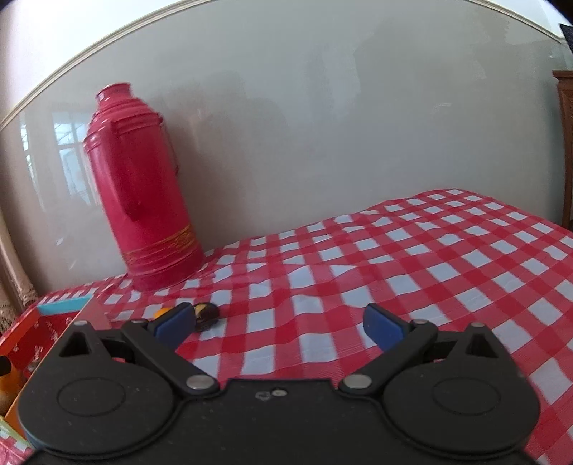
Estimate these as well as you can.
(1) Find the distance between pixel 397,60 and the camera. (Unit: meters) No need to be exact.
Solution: I'd say 0.44 m.
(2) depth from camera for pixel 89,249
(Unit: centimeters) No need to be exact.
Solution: Close to 55 cm.
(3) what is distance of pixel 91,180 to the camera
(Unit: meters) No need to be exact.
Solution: It's 0.49 m away.
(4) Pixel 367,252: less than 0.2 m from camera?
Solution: no
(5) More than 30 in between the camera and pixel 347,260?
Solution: no
